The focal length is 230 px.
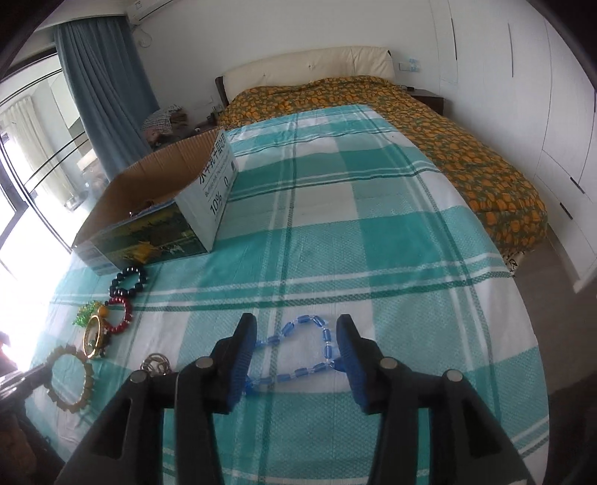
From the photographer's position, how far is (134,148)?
140.7cm

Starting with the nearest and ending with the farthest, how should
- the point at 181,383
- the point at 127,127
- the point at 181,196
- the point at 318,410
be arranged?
the point at 181,383, the point at 318,410, the point at 181,196, the point at 127,127

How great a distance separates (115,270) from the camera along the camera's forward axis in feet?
0.965

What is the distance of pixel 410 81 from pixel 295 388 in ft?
9.167

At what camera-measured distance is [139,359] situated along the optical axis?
189 mm

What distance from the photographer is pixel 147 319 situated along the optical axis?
8.76 inches

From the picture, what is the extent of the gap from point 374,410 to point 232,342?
6.5 centimetres

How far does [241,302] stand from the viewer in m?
0.211

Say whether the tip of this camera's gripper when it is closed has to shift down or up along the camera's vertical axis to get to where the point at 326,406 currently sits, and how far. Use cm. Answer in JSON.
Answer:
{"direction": "down", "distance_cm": 6.8}

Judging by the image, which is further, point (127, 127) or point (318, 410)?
point (127, 127)

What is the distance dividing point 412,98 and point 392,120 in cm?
67.8

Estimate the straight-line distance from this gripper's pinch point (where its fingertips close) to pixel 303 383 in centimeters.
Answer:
6.1

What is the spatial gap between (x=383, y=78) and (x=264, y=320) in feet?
7.782

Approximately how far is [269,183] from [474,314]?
0.311m

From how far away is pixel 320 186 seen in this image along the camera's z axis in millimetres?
298

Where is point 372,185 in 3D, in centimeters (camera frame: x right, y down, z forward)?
(10.1, -9.5, 27.6)

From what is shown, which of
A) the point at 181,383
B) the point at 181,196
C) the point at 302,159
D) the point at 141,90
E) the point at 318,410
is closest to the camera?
the point at 181,383

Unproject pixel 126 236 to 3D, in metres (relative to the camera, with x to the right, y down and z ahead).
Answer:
(-0.214, -0.028, 0.235)

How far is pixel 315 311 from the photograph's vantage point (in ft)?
0.619

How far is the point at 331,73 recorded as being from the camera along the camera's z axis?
1.586 metres

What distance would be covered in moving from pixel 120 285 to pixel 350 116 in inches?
23.52

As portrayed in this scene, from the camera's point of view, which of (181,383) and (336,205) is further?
(336,205)

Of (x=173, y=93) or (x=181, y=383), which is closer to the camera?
(x=181, y=383)

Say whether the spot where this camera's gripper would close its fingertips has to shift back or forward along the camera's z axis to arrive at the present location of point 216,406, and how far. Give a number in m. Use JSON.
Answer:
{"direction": "back", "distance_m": 0.064}

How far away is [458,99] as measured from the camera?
4.668 feet

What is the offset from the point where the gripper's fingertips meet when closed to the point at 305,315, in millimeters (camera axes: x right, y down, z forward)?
(8, 12, 58)

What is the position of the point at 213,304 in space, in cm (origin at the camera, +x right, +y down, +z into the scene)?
(-8.1, 4.6, 21.7)
